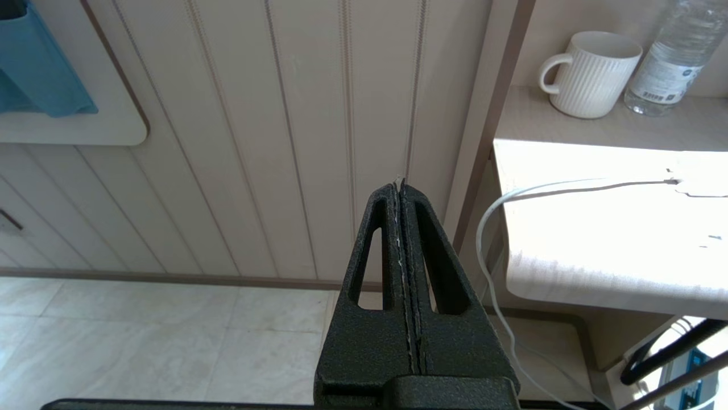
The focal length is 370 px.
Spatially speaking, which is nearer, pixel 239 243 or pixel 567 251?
pixel 567 251

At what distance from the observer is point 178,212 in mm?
966

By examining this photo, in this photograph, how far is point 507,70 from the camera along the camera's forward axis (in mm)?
433

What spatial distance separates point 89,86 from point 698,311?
98.4cm

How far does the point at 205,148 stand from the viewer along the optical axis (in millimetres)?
802

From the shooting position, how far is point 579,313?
1114 millimetres

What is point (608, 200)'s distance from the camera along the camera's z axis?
1.451 ft

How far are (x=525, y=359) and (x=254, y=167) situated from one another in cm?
91.5

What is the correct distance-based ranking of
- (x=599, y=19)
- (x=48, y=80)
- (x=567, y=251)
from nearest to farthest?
1. (x=567, y=251)
2. (x=599, y=19)
3. (x=48, y=80)

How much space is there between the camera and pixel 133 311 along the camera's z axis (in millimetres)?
1173

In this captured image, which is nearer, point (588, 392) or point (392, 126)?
point (392, 126)

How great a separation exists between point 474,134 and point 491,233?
17.2 centimetres

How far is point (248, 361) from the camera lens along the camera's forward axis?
3.395 feet

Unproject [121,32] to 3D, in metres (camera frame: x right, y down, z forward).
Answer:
(-0.413, -0.300, 0.625)

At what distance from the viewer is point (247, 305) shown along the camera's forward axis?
1.152 metres

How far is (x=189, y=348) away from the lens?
1.074 meters

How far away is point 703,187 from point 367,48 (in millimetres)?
507

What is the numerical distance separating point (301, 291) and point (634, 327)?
2.928 feet

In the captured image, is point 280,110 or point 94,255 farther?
point 94,255

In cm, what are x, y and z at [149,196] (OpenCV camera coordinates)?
(-54.4, -3.1, 92.9)

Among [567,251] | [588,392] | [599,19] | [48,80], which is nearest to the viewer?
[567,251]

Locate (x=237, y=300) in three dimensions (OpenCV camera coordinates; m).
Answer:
(-0.401, 0.290, 1.164)

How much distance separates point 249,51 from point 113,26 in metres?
0.227
